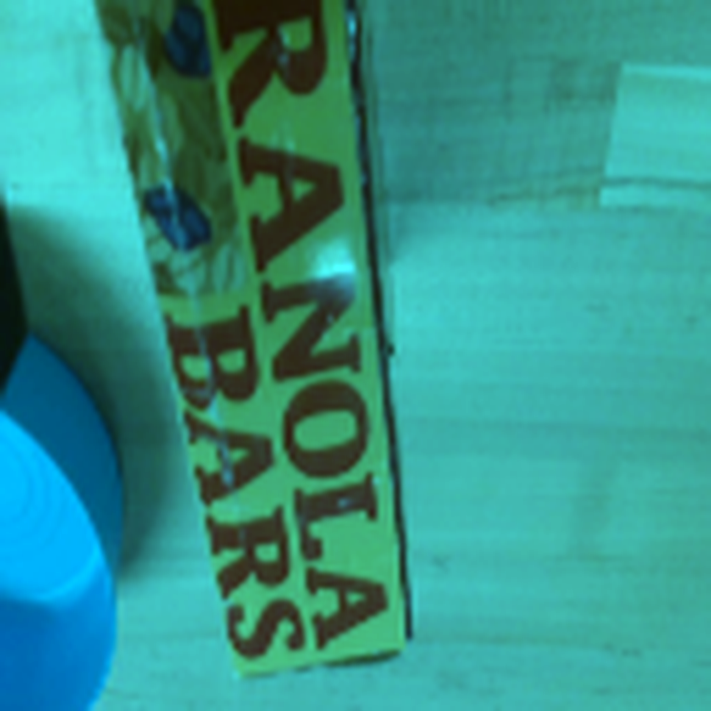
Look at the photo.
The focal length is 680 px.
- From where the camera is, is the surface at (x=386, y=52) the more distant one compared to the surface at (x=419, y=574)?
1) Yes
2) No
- 2)
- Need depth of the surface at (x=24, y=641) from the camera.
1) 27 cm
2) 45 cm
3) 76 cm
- 1)
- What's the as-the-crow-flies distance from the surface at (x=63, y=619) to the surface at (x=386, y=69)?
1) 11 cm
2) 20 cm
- 2)
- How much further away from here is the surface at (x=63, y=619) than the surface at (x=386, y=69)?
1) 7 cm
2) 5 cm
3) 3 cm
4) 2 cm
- 1)
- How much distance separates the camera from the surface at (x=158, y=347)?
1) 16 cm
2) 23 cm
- 2)
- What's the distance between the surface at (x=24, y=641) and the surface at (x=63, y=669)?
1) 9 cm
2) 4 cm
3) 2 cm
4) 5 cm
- 3)
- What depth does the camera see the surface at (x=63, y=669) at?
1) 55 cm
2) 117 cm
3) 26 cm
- 3)
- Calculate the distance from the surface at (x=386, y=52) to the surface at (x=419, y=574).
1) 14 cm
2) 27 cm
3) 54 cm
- 1)
